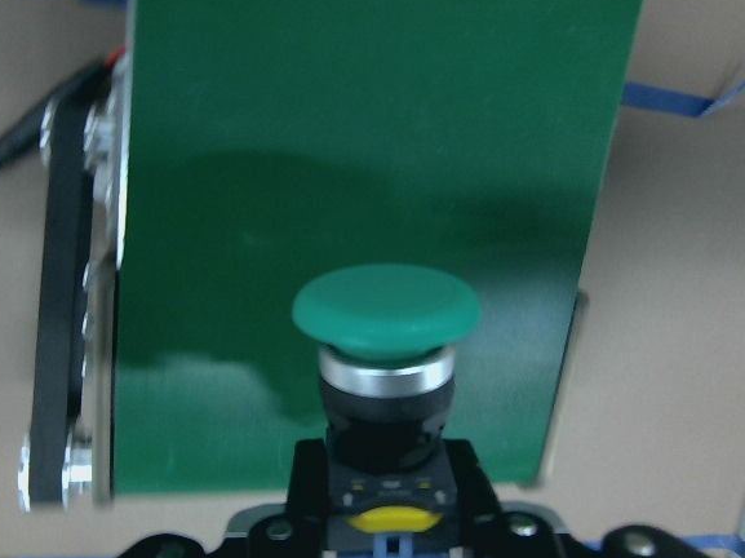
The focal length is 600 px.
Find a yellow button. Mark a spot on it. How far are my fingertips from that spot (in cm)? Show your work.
Where the fingertips would meet: pixel (381, 476), depth: about 16.0 cm
Yellow button: pixel (387, 518), depth: about 11.6 cm
Ahead = object depth - fingertip depth = 11.6 - 16.0 = -4.4 cm
Right of the fingertips: about -0.2 cm
Down from the fingertips: about -0.8 cm
Total distance = sqrt(ahead^2 + right^2 + down^2) = sqrt((-4.4)^2 + (-0.2)^2 + (-0.8)^2) = 4.5 cm
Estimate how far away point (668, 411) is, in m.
0.33
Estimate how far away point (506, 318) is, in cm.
19.9
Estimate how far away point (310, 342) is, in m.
0.19
